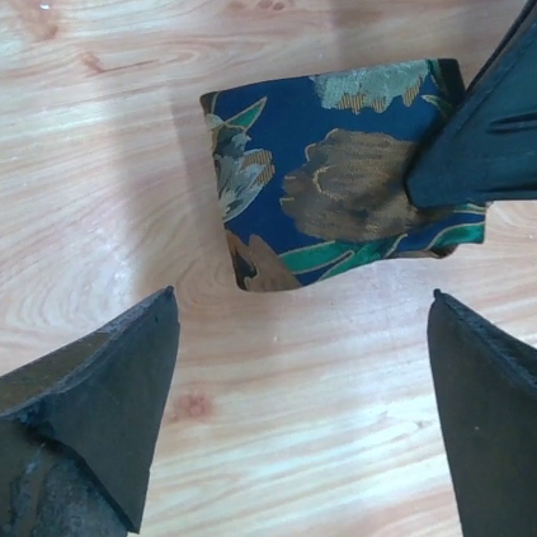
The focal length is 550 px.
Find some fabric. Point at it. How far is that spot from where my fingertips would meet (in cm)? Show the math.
Where the fingertips would meet: pixel (303, 302), depth ≈ 14.9 cm
Fabric: pixel (319, 135), depth ≈ 17.2 cm
Ahead = object depth - fingertip depth = 17.2 - 14.9 = 2.3 cm
Right of the fingertips ≈ 0.5 cm
Down from the fingertips ≈ -5.0 cm
Total distance = √(ahead² + right² + down²) = √(2.3² + 0.5² + (-5.0)²) = 5.5 cm
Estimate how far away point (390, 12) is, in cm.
23.0
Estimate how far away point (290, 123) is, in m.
0.171
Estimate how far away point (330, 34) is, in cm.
22.6
